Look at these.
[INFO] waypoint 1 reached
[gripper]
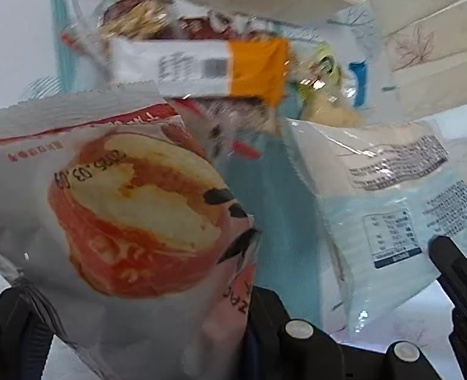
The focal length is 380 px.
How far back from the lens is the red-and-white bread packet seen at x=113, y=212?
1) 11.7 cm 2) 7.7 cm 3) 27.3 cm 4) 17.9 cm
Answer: 2
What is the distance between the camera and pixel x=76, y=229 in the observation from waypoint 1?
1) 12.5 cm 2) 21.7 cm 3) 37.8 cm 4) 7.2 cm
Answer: 4
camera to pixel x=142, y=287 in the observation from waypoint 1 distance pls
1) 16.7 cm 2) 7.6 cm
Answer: 2
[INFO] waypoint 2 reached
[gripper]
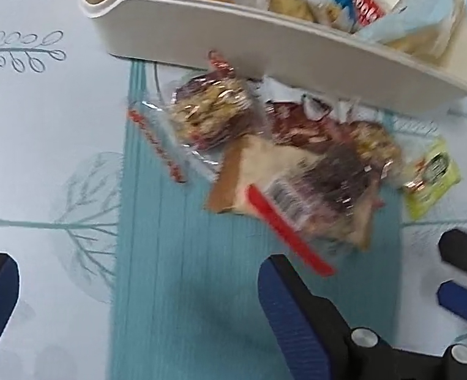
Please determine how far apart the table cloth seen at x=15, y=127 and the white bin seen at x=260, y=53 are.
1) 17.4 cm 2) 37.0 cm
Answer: 1
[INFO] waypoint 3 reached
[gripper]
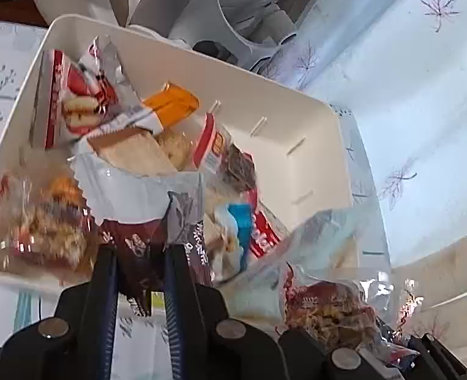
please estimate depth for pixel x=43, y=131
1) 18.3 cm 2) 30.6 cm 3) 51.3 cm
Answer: 2
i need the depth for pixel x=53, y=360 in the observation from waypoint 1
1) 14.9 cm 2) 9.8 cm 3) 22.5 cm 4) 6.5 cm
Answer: 3
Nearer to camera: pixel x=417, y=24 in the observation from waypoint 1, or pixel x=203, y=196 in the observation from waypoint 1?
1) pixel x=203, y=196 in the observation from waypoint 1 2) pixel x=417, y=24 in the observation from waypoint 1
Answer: 1
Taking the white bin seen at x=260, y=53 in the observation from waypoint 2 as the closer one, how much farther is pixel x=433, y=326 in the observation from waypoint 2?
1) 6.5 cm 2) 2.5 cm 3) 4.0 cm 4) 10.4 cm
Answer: 1
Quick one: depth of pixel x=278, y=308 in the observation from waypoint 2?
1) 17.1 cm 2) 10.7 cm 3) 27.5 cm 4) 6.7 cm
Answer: 2
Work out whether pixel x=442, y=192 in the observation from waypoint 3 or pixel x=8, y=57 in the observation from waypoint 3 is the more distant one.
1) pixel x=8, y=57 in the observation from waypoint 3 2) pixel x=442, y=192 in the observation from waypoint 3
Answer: 2
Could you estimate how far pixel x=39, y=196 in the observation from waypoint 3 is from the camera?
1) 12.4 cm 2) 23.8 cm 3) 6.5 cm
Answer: 2
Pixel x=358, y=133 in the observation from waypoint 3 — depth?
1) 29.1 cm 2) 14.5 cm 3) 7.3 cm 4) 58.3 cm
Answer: 4
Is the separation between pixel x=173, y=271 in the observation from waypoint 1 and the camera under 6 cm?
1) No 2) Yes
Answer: 1
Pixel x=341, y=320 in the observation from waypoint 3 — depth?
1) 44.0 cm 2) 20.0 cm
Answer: 2
